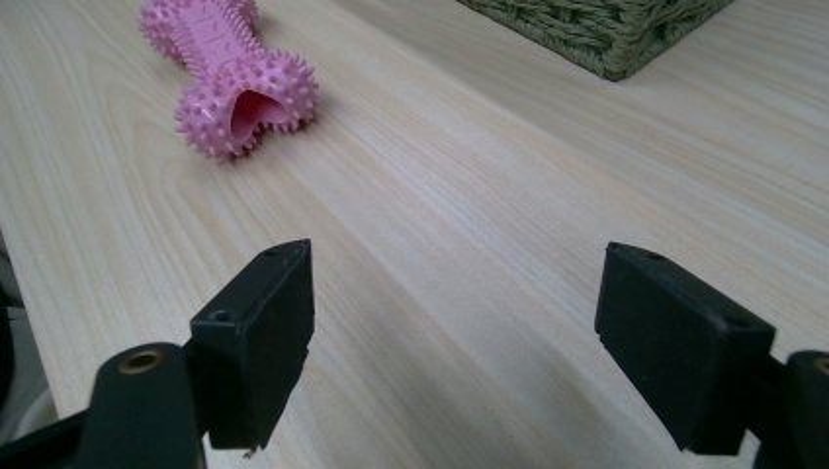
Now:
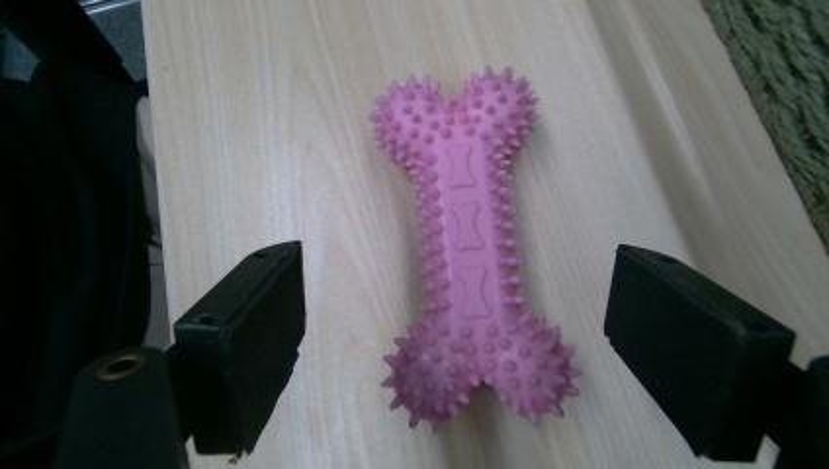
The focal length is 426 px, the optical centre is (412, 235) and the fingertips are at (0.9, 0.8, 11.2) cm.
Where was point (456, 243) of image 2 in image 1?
[204, 40]
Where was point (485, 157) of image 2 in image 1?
[216, 7]
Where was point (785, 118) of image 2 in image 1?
out of view
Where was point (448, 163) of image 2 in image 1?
[192, 15]
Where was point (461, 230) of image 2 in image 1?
[206, 34]
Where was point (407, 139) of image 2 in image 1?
[162, 19]
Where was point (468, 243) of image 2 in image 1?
[212, 36]
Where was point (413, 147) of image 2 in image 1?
[167, 20]
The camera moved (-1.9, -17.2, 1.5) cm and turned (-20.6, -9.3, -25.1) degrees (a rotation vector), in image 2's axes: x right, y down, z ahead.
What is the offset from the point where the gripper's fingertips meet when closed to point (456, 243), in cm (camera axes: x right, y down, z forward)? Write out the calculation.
Same point in image 1: (204, 40)
Lens distortion: small
Corrected for the turn = (204, 40) rotated by (20.6, 9.3, 25.1) degrees = (395, -253)
Disparity in y = -253 - 243 = -496 px
Pixels from centre = -253 - 235 = -488 px
Depth = (focal length * move down - pixels from centre * move ahead) / disparity = (426 * (-17.2) - (-488) * 1.5) / (-496) = (-7327.2 - (-732)) / (-496) = -6595.2 / (-496) = 13.3 cm
Right of the camera = (x - centre x) * depth / focal length = (456 - 412) * 13.3 / 426 = 1.4 cm
Down from the camera = (y - centre y) * depth / focal length = (243 - 235) * 13.3 / 426 = 0.2 cm
From the fingertips = (right, down, depth) - fingertips = (1.4, 0.2, 13.3) - (0.9, 0.8, 11.2) = (0.5, -0.6, 2.1) cm
Between the fingers? no
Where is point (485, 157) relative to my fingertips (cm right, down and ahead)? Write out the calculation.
Same point in image 1: (216, 7)
Lens distortion: small
Corrected for the turn = (216, 7) rotated by (20.6, 9.3, 25.1) degrees = (426, -303)
Disparity in y = -303 - 157 = -460 px
Pixels from centre = -303 - 235 = -538 px
Depth = (focal length * move down - pixels from centre * move ahead) / disparity = (426 * (-17.2) - (-538) * 1.5) / (-460) = (-7327.2 - (-807)) / (-460) = -6520.2 / (-460) = 14.2 cm
Right of the camera = (x - centre x) * depth / focal length = (485 - 412) * 14.2 / 426 = 2.4 cm
Down from the camera = (y - centre y) * depth / focal length = (157 - 235) * 14.2 / 426 = -2.6 cm
From the fingertips = (right, down, depth) - fingertips = (2.4, -2.6, 14.2) - (0.9, 0.8, 11.2) = (1.5, -3.4, 3.0) cm
Between the fingers? no
